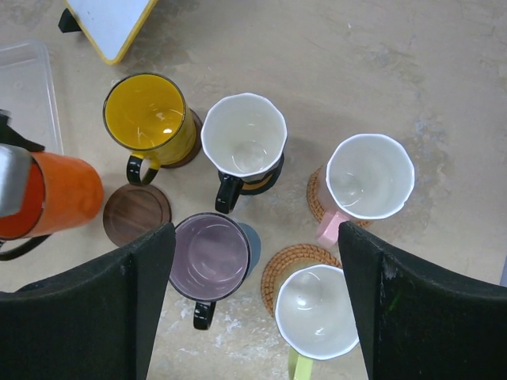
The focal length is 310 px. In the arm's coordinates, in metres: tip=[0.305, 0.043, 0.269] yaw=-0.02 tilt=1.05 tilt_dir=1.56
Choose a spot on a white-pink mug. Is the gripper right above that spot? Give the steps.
White-pink mug: pixel (367, 181)
Going straight down, the gripper lands at: (263, 237)
Gap right in the picture ≈ 0.125 m
Gap up in the picture ≈ 0.065 m
Picture right, in the arm's axes = (cos(yaw), sin(yaw)) = (cos(-0.02), sin(-0.02)) = (1.000, -0.020)
Picture up, in the arm's axes = (-sin(yaw), cos(yaw)) = (0.020, 1.000)
Move = gap right * picture right + gap up * picture up = 0.125 * (1.000, -0.020) + 0.065 * (0.020, 1.000) = (0.126, 0.062) m
New position = tip + move = (0.305, 0.043) + (0.126, 0.062) = (0.431, 0.105) m
Distance to move = sqrt(0.126^2 + 0.062^2) = 0.140 m
Lined up (within 0.02 m)? 0.140 >= 0.02, so no
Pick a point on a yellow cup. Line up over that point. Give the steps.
Yellow cup: pixel (146, 114)
Going straight down, the gripper lands at: (263, 237)
Gap right in the picture ≈ -0.150 m
Gap up in the picture ≈ 0.159 m
Picture right, in the arm's axes = (cos(yaw), sin(yaw)) = (cos(-0.02), sin(-0.02)) = (1.000, -0.020)
Picture up, in the arm's axes = (-sin(yaw), cos(yaw)) = (0.020, 1.000)
Move = gap right * picture right + gap up * picture up = -0.150 * (1.000, -0.020) + 0.159 * (0.020, 1.000) = (-0.147, 0.162) m
New position = tip + move = (0.305, 0.043) + (-0.147, 0.162) = (0.158, 0.205) m
Distance to move = sqrt((-0.147)^2 + 0.162^2) = 0.219 m
Lined up to begin with (within 0.02 m)? 0.219 >= 0.02, so no
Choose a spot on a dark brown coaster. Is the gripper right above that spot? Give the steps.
Dark brown coaster: pixel (136, 209)
Going straight down, the gripper lands at: (263, 237)
Gap right in the picture ≈ -0.166 m
Gap up in the picture ≈ 0.037 m
Picture right, in the arm's axes = (cos(yaw), sin(yaw)) = (cos(-0.02), sin(-0.02)) = (1.000, -0.020)
Picture up, in the arm's axes = (-sin(yaw), cos(yaw)) = (0.020, 1.000)
Move = gap right * picture right + gap up * picture up = -0.166 * (1.000, -0.020) + 0.037 * (0.020, 1.000) = (-0.165, 0.040) m
New position = tip + move = (0.305, 0.043) + (-0.165, 0.040) = (0.140, 0.083) m
Distance to move = sqrt((-0.165)^2 + 0.040^2) = 0.170 m
Lined up (within 0.02 m)? 0.170 >= 0.02, so no
